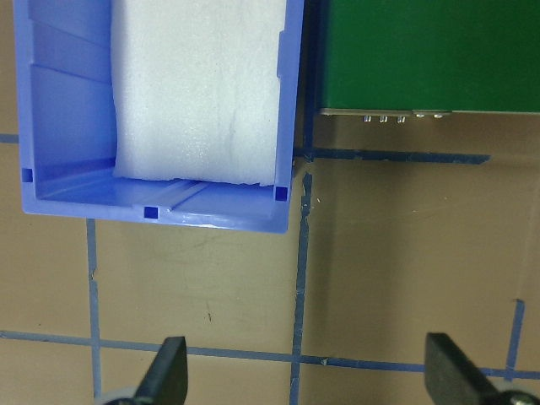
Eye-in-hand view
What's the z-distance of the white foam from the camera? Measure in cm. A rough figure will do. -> About 38 centimetres from the camera.
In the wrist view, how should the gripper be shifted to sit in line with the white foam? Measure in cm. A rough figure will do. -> About 9 centimetres to the left and 15 centimetres up.
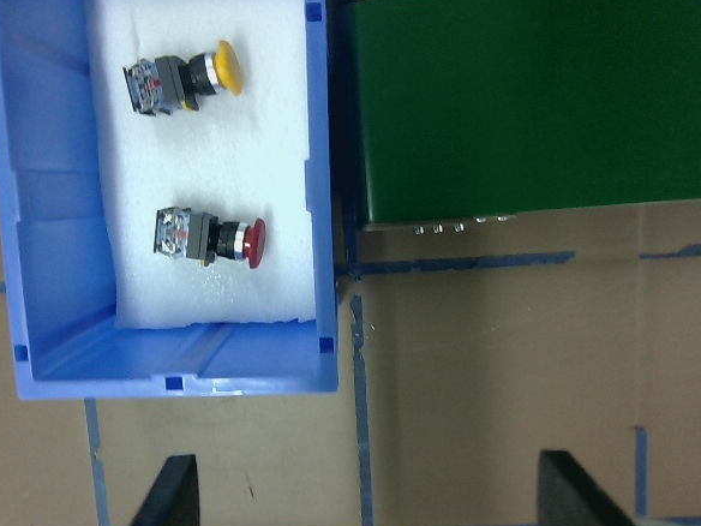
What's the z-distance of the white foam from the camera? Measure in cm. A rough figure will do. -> About 42 centimetres from the camera.
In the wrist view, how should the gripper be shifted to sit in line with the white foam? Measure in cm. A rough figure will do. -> About 8 centimetres to the left and 11 centimetres up.
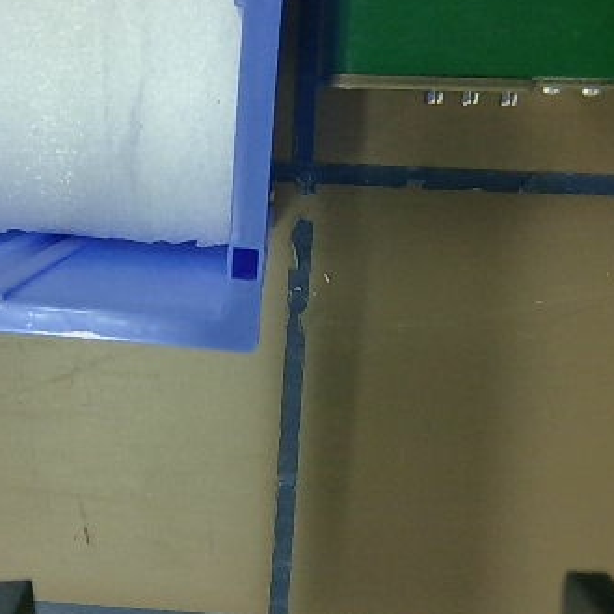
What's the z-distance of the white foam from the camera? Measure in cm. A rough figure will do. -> About 38 centimetres from the camera.
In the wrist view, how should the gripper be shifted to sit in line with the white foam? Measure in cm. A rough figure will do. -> About 9 centimetres to the left and 15 centimetres up.
